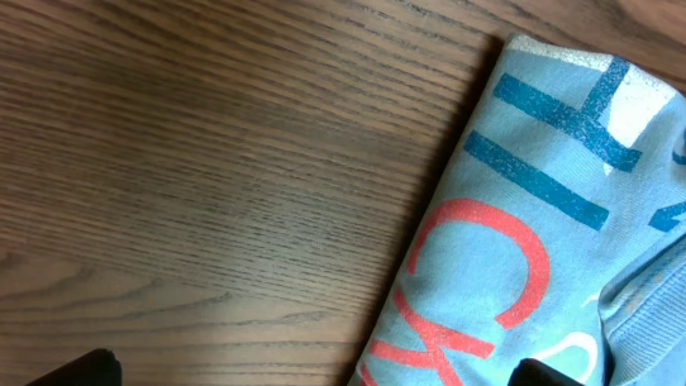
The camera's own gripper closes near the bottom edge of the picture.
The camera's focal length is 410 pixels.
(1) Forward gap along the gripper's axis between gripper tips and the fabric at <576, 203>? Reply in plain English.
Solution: Along the tool axis, the fabric at <576, 203> sits beyond the tool tip by 5.5 centimeters.
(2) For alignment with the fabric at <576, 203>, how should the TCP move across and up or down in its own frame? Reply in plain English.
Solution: For the TCP to aim directly at the fabric at <576, 203>, the required in-plane correction is 8.7 centimeters to the right and 2.0 centimeters up.
